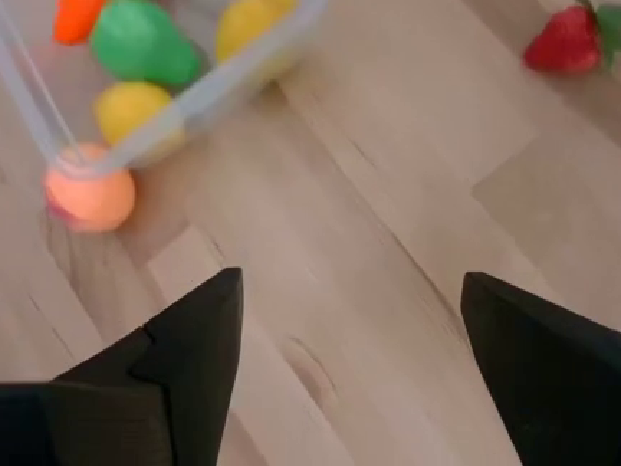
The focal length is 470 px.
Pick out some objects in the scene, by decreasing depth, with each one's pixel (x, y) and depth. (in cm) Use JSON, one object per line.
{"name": "orange peach", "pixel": [95, 203], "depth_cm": 25.8}
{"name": "yellow lemon", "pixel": [122, 108], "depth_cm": 25.4}

